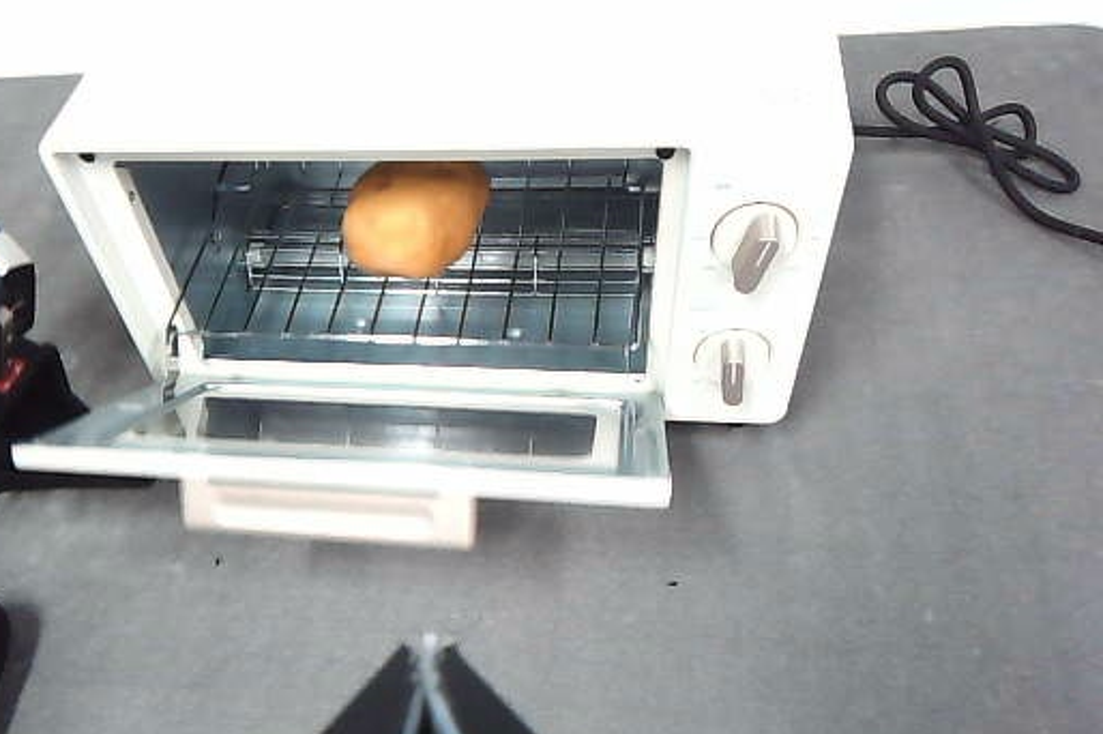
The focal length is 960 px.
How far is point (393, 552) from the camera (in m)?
0.54
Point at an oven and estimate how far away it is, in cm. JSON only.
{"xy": [760, 97], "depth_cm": 41.4}
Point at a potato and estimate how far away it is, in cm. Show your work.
Pixel: (413, 219)
Edges: (342, 219), (481, 219)
Size in pixels = 481 − 342 = 139 px
True size ≈ 7.0 cm
Depth = focal length × true size ÷ size in pixels = 960 × 7.0 ÷ 139 = 48.3 cm
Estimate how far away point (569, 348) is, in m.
0.55
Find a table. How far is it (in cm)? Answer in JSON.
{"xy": [846, 614], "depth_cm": 48.9}
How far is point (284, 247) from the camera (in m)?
0.63
